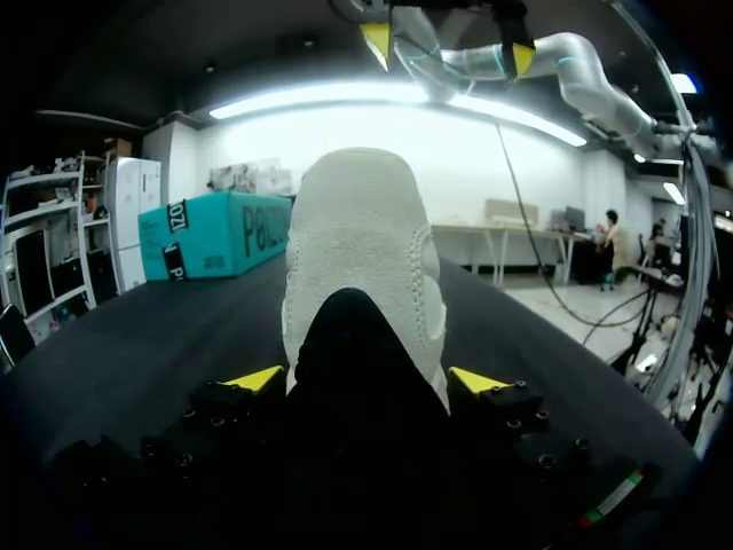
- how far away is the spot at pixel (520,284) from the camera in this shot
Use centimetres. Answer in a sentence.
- The camera is separated from the spot at pixel (520,284) by 277 cm.
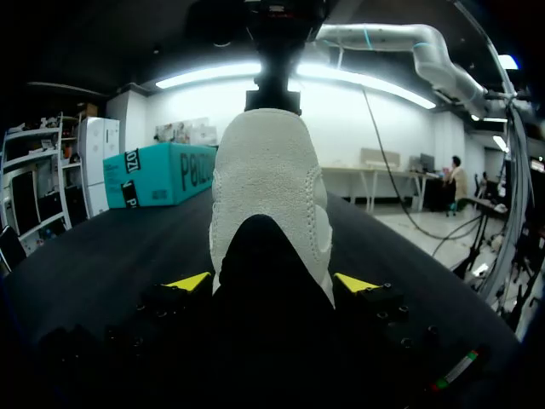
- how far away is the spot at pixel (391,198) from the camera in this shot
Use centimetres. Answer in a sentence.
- The camera is separated from the spot at pixel (391,198) by 318 cm.
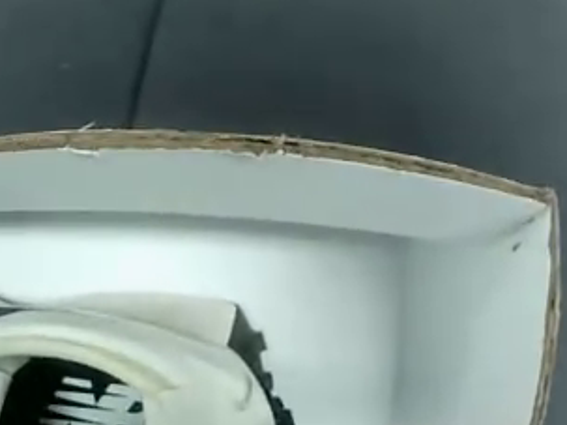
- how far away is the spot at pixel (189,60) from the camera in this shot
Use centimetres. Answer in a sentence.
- The camera is separated from the spot at pixel (189,60) by 20 cm.
